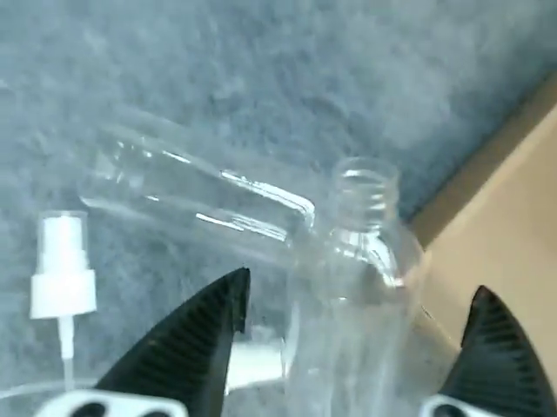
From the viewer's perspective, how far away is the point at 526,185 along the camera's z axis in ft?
0.607

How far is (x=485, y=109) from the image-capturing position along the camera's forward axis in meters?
0.187

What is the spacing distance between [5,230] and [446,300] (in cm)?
19.4

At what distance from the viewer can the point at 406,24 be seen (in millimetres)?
185

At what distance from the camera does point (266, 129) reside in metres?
0.178

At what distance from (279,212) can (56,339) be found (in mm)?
109

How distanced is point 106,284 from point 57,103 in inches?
3.20

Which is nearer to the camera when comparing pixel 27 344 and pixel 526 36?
pixel 27 344

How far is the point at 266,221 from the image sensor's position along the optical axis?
176 millimetres

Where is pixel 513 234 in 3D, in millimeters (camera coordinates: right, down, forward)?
(104, 12, 183)

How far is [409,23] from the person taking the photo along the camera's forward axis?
186mm

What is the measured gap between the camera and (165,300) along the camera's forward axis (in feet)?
0.560

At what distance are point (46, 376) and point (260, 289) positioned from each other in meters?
0.097

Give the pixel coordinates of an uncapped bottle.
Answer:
[361, 252]

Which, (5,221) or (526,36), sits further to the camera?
(526,36)

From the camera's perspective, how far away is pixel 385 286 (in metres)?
0.153

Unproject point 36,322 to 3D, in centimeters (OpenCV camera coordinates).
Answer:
(-10.6, 4.8, 16.6)

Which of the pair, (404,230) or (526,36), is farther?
(526,36)
